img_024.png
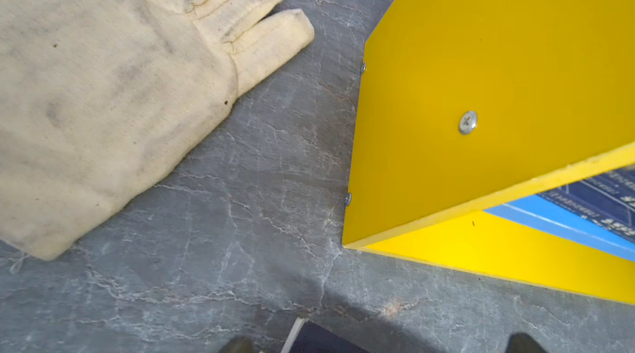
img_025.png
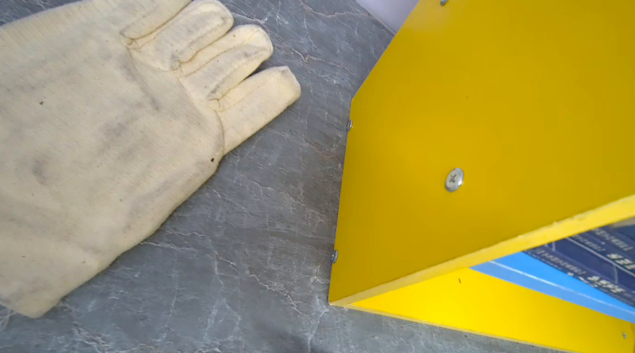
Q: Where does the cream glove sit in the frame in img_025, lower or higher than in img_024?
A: Lower
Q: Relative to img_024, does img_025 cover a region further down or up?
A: Up
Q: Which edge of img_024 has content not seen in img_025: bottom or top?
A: Bottom
